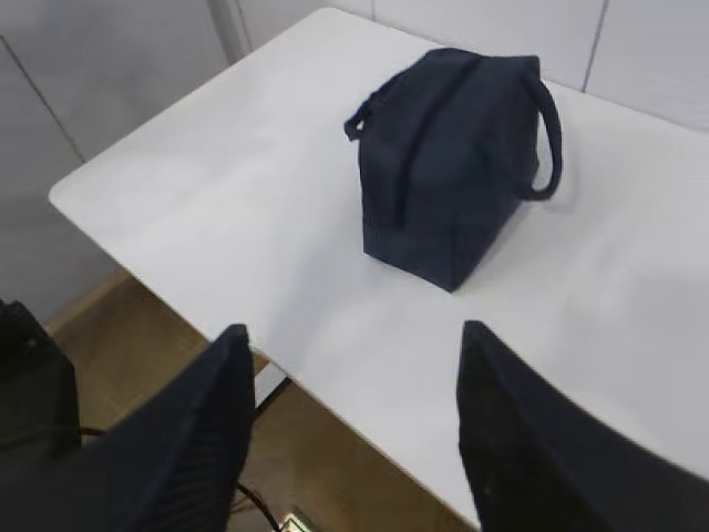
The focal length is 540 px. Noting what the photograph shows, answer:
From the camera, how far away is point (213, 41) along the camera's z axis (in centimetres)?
135.4

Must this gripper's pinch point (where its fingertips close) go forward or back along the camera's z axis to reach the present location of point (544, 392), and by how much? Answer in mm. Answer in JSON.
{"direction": "back", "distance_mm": 33}

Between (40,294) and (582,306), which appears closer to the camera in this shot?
(582,306)

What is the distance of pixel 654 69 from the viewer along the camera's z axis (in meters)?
0.673

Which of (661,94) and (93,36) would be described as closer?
(661,94)

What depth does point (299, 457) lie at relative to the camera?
1.273m

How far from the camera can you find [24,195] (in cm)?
125.4

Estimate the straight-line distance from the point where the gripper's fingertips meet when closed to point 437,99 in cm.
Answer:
40.5

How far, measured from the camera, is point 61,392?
0.565m

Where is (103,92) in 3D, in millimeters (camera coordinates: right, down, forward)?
(-579, -350, 1252)

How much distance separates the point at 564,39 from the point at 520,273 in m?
0.351

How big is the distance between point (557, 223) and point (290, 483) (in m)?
0.907

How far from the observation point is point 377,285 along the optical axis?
24.33 inches

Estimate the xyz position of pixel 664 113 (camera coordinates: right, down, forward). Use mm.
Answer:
(393, -169, 702)

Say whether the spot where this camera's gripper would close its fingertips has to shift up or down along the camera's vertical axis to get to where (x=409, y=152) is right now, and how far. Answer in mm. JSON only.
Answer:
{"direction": "up", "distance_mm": 106}

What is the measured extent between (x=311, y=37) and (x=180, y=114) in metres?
0.279

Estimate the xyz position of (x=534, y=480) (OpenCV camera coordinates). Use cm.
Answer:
(2.4, 3.2, 7.4)

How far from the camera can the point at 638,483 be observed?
0.211 ft

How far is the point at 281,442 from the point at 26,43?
1020 millimetres

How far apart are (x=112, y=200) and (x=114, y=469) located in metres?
0.790

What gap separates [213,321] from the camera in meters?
0.621

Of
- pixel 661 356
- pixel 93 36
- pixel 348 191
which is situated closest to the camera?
pixel 661 356

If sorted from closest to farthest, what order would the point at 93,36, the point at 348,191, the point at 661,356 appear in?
the point at 661,356 < the point at 348,191 < the point at 93,36

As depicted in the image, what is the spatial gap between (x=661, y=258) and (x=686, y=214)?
0.072m

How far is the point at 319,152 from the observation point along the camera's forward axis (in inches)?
30.86

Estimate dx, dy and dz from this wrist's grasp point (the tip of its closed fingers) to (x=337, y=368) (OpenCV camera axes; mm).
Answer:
(-19, 101, 440)

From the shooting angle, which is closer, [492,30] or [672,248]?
[672,248]
